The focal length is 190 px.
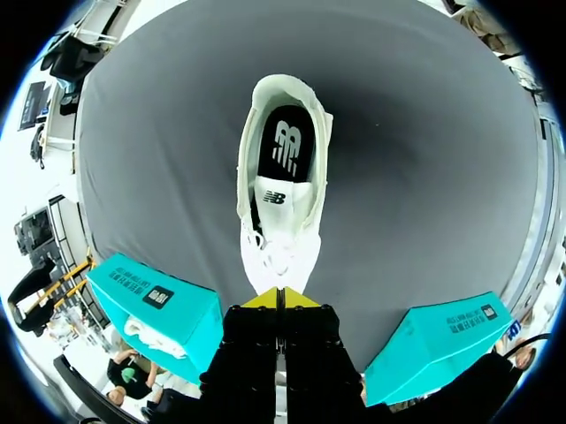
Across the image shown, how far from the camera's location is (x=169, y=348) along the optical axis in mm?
328

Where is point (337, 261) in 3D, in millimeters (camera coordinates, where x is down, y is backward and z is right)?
(70, -272, 85)

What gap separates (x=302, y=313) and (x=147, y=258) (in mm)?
431

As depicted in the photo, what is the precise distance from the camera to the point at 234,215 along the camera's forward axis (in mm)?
275

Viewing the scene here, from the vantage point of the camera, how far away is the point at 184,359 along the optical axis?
1.262ft

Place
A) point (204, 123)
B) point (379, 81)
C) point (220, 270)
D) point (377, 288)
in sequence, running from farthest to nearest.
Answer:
1. point (220, 270)
2. point (377, 288)
3. point (204, 123)
4. point (379, 81)

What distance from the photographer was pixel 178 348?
0.337m

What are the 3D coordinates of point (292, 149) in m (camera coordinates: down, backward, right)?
(-0.072, -0.194, 0.011)

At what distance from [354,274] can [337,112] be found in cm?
24.1

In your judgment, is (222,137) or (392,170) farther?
(222,137)

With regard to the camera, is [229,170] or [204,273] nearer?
[229,170]

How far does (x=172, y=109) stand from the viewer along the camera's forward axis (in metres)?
0.237

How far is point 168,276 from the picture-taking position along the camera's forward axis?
348mm

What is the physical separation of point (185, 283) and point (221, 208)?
0.666ft

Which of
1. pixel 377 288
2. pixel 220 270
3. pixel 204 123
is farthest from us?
pixel 220 270

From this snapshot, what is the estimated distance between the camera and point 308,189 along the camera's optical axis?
0.163m

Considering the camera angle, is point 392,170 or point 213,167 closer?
point 392,170

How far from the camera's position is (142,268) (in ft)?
1.152

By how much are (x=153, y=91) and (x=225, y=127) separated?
19.6cm

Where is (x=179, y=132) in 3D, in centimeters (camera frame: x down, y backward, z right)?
(-13.6, -24.7, -16.4)

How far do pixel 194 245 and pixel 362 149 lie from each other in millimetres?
311

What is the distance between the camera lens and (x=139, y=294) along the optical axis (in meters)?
0.277

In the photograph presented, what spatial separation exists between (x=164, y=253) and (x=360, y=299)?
396mm
